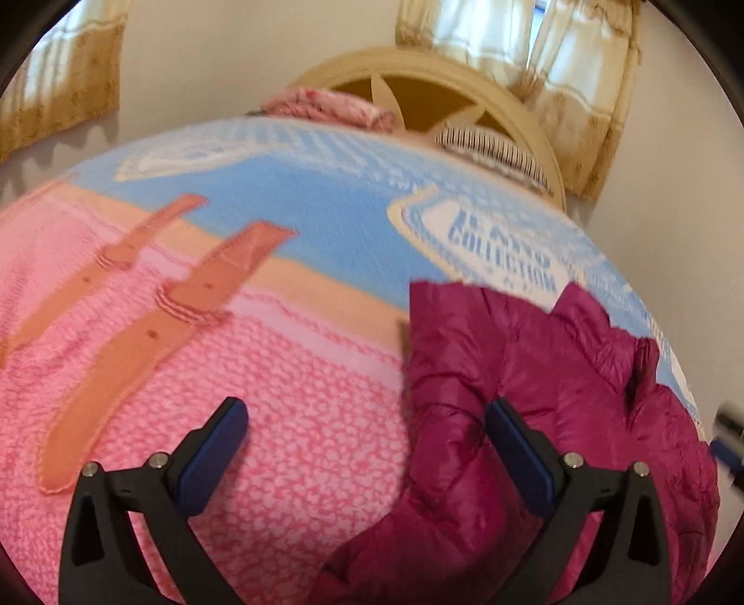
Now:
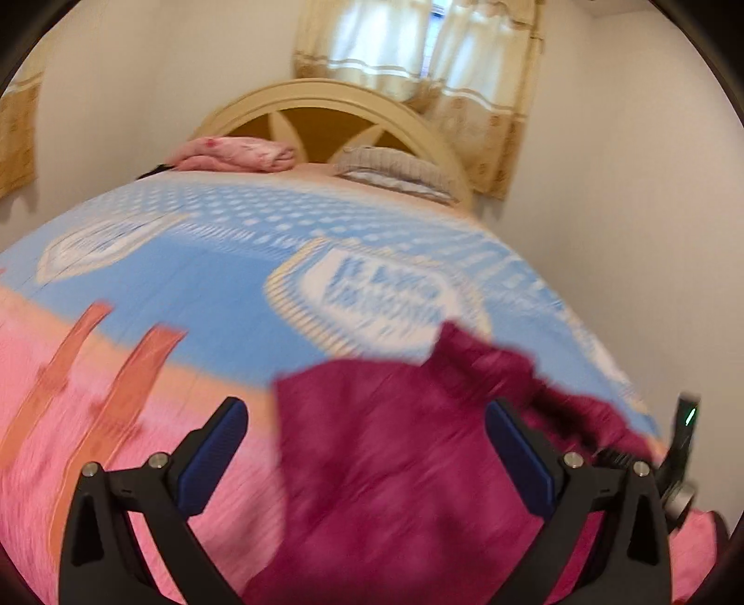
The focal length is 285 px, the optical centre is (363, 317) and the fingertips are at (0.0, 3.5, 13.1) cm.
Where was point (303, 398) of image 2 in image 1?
[447, 310]
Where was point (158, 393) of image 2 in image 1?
[259, 281]
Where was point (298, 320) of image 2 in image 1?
[425, 248]
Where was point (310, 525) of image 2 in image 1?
[460, 457]
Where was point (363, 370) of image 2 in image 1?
[503, 302]
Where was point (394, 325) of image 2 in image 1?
[515, 279]
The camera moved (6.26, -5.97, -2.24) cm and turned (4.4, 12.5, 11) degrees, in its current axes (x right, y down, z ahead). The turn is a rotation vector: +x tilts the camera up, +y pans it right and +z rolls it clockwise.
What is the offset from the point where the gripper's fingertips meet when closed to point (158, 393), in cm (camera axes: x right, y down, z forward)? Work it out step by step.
In image 1: (259, 281)
Lens distortion: too large to triangulate
Depth by eye ~ 19.8 cm
Right of the camera ~ -18.2 cm
Down from the camera ~ 6.7 cm
Offset = (right, down, depth) - fingertips = (-18.2, 6.7, 19.8) - (0.0, 3.5, 13.1) = (-18.2, 3.2, 6.7) cm
If I closed now, would that point be between the fingertips? no
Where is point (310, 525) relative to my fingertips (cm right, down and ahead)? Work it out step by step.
In image 1: (460, 457)
Lens distortion: too large to triangulate
Depth by eye ~ 13.3 cm
Right of the camera ~ -3.1 cm
Down from the camera ~ 12.3 cm
Offset = (right, down, depth) - fingertips = (-3.1, 12.3, 13.3) - (0.0, 3.5, 13.1) = (-3.1, 8.8, 0.2) cm
If I closed now, would that point be between the fingertips? no
